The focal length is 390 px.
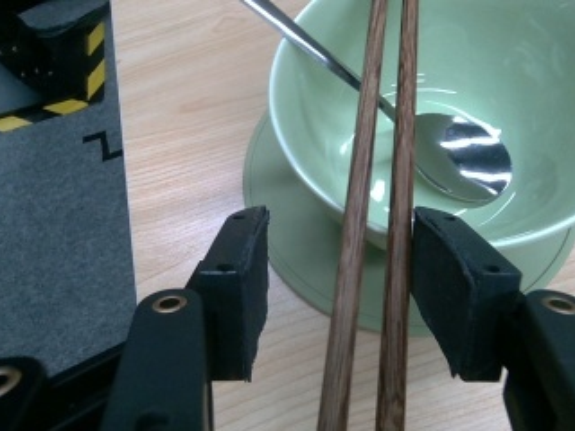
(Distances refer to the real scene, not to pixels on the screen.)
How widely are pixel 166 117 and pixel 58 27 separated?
128.8cm

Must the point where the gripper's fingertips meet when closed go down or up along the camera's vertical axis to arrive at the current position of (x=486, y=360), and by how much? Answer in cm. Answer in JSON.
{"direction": "down", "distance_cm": 2.0}

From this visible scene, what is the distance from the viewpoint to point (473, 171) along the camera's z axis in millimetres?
153

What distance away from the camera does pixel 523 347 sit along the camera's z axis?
2.55 inches

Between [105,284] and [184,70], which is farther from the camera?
[105,284]

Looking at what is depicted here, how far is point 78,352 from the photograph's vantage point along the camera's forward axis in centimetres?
84.1

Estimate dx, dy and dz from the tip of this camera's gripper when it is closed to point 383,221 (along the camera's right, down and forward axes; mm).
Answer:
(28, -5, 57)

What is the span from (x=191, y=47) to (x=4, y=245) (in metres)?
0.972

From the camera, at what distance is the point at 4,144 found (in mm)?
1098

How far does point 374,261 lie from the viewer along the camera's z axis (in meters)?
0.174

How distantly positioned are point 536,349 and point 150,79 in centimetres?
24.4

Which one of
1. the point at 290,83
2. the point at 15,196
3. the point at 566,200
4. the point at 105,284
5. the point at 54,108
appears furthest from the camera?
the point at 54,108

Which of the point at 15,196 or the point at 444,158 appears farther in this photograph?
the point at 15,196

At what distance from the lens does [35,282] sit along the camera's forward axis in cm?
91.7

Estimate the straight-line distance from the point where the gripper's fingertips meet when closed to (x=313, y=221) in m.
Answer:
0.073

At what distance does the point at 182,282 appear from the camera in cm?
18.8

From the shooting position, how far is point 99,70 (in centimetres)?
113.7

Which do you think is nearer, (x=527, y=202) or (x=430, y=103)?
(x=527, y=202)

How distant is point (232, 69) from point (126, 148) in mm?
78

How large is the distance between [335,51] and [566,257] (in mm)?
132

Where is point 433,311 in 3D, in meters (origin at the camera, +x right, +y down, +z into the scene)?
(0.032, 0.021, 0.084)

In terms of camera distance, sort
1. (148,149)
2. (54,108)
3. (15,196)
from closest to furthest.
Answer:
(148,149) < (15,196) < (54,108)

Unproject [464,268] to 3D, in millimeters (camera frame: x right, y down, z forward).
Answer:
(33, 10, 72)

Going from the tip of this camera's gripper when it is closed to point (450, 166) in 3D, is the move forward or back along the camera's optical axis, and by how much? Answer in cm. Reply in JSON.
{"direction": "forward", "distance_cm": 4.2}

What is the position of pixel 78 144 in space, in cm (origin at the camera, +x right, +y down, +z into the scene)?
(-56.0, -19.0, 106.3)

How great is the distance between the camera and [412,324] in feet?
0.535

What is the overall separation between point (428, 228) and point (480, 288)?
0.021 m
